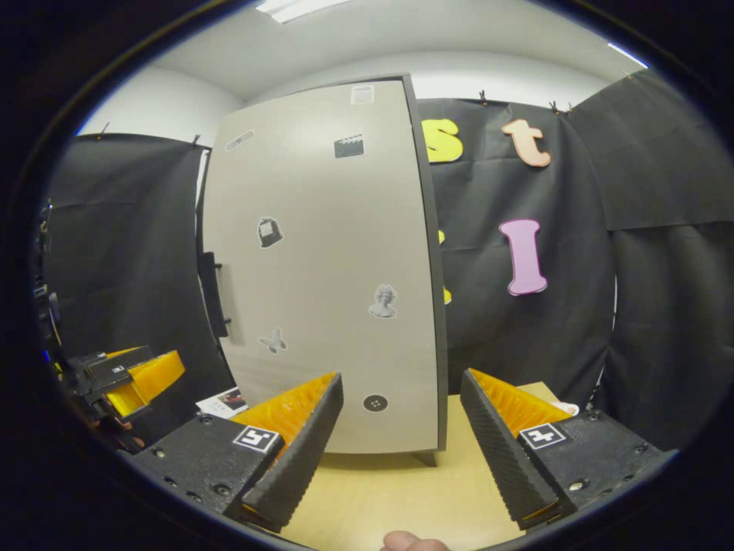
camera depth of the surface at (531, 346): 814 millimeters
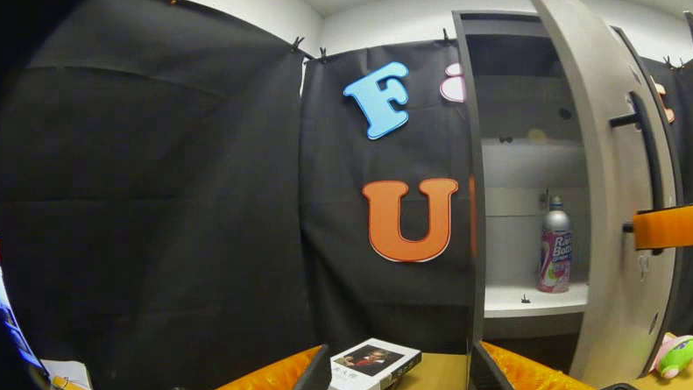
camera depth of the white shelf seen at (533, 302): 353 millimeters
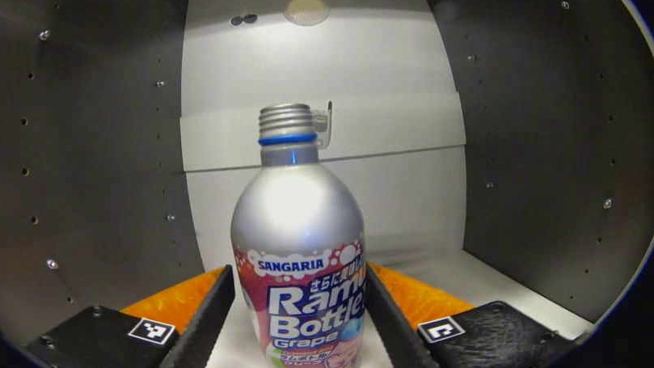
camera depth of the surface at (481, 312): 77 millimeters
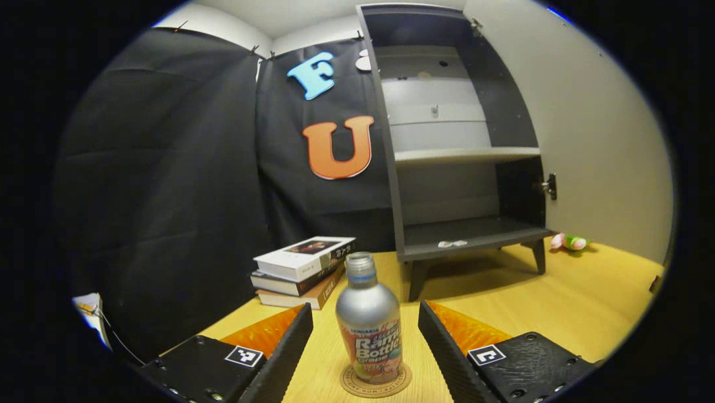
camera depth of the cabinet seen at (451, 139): 298 millimeters
